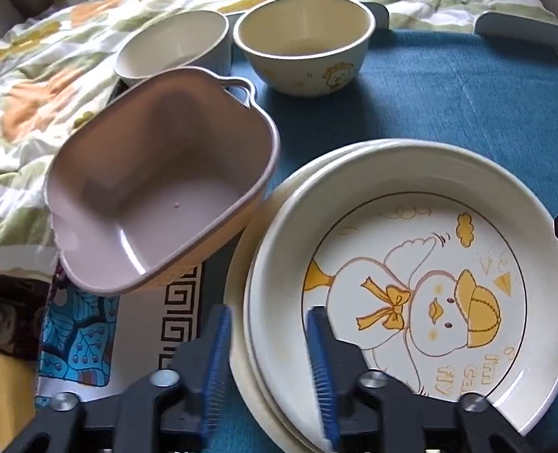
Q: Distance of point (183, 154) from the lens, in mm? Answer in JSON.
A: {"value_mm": 260}
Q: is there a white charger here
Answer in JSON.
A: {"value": false}
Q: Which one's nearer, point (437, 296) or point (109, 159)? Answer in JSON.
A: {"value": "point (437, 296)"}
